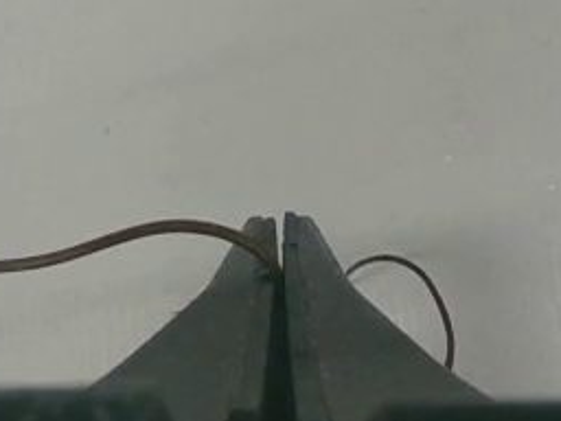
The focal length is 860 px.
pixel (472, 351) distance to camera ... 11.3 in
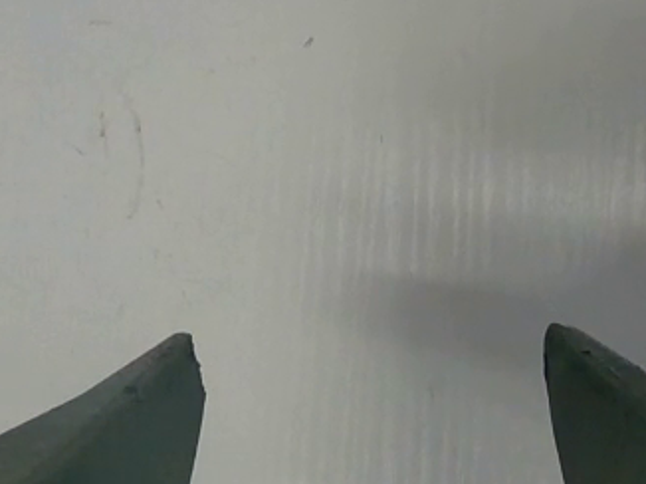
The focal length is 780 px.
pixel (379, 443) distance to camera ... 8.2 in
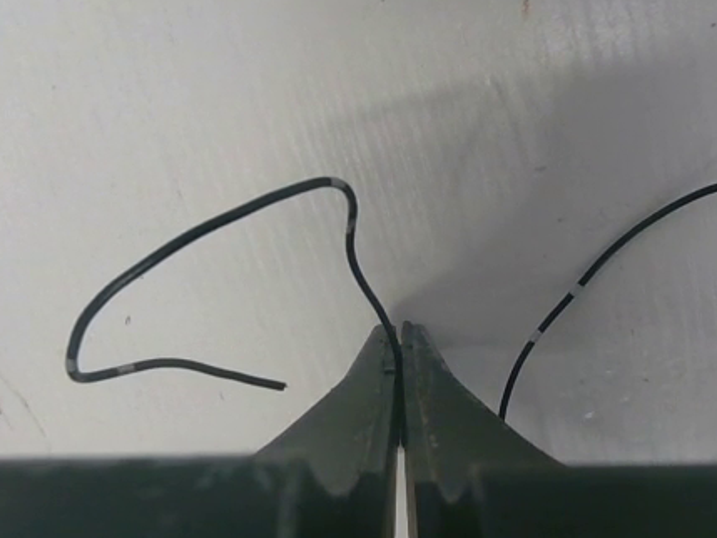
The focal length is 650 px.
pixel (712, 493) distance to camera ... 1.2 in
